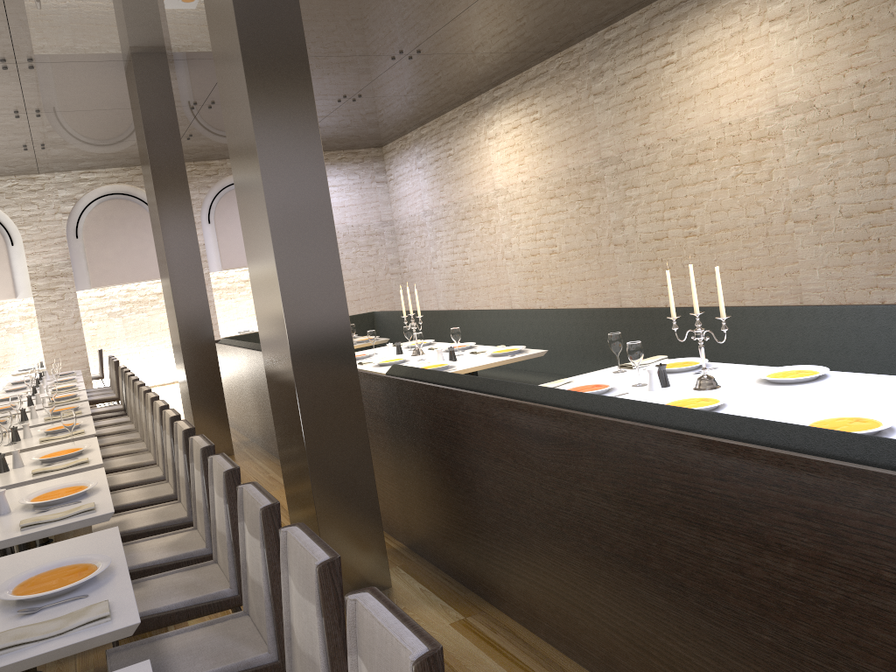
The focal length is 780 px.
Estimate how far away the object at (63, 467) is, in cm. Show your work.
Opposite edges: (31, 472), (89, 460)
Physical span ≈ 31.7 cm
Span in the image = √((89 - 31)² + (472 - 460)²) = 59 px
Distance = focal length · physical span / span in the image = 780 · 31.7 / 59 = 419.1 cm
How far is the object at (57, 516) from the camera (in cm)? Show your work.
Opposite edges: (19, 524), (95, 505)
Physical span ≈ 32.0 cm
Span in the image = √((95 - 19)² + (524 - 505)²) = 78 px
Distance = focal length · physical span / span in the image = 780 · 32.0 / 78 = 320.0 cm
